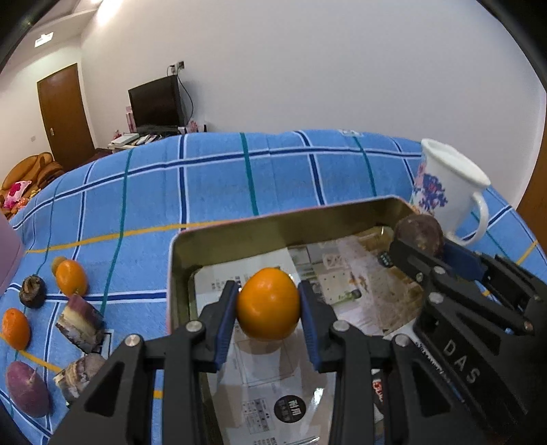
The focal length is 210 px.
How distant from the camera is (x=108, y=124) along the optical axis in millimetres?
2140

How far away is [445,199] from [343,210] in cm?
12.4

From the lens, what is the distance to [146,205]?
211 mm

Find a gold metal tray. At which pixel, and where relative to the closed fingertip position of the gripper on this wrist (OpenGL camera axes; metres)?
[273, 223], offset (0.004, 0.043, -0.025)

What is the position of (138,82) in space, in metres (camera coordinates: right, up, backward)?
(-1.338, 1.568, -1.410)

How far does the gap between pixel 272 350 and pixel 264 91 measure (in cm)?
132.6

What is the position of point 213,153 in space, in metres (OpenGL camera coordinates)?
(-0.065, 0.096, -0.229)

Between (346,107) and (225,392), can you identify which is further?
(346,107)

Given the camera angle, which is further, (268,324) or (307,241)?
(307,241)

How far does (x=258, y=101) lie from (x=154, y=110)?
99.1 centimetres

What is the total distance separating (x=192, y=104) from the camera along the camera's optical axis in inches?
52.95

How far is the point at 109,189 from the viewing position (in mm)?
208

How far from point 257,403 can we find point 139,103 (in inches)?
86.80

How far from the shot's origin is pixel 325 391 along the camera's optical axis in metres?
0.100

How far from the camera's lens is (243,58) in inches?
37.28

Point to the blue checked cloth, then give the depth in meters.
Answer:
(239,178), 0.229 meters

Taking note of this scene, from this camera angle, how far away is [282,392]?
10.1cm

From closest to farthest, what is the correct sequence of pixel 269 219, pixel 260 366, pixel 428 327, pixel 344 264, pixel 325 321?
pixel 428 327
pixel 325 321
pixel 260 366
pixel 269 219
pixel 344 264

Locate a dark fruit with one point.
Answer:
(32, 291)

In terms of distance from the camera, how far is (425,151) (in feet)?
0.543
